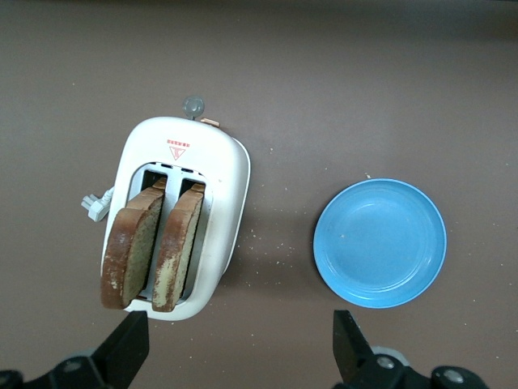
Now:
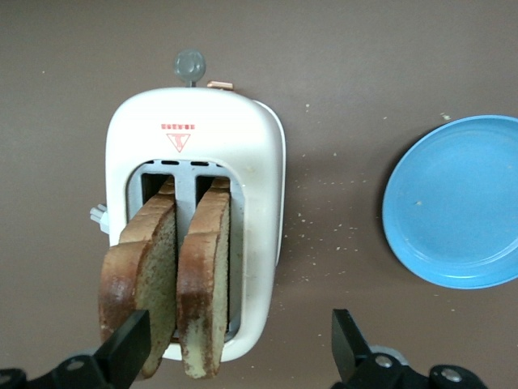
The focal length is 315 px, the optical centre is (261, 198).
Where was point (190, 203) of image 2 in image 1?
[175, 196]
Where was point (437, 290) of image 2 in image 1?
[349, 309]
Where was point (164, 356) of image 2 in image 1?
[129, 309]
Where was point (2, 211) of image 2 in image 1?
[3, 185]
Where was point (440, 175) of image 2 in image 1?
[360, 217]
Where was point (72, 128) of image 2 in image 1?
[85, 130]
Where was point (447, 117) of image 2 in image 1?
[368, 176]
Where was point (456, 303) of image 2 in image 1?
[363, 321]
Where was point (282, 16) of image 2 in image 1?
[263, 83]
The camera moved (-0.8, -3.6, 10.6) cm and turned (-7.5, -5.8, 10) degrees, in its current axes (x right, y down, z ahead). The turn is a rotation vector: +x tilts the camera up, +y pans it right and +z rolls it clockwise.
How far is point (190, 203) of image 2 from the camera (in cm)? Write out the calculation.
Match in image 1: (175, 196)
Lens distortion: small
Without the rotation = (175, 196) rotated by (7.5, 5.8, -10) degrees = (205, 167)
Shift in y = 167 - 203 = -36 px
Pixels from centre = 167 - 198 = -31 px
Depth = (focal length * move down - pixels from centre * move ahead) / shift = (315 * (-3.6) - (-31) * 10.6) / (-36) = (-1134 - (-328.6)) / (-36) = -805.4 / (-36) = 22.4 cm
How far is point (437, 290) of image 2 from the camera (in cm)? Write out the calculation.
Match in image 1: (349, 309)
Lens distortion: small
Without the rotation = (349, 309) rotated by (7.5, 5.8, -10) degrees = (395, 248)
Shift in x = 395 - 437 = -42 px
Pixels from centre = 395 - 261 = 134 px
Depth = (focal length * move right - pixels from centre * move ahead) / shift = (315 * (-0.8) - 134 * 10.6) / (-42) = (-252 - 1420.4) / (-42) = -1672.4 / (-42) = 39.8 cm
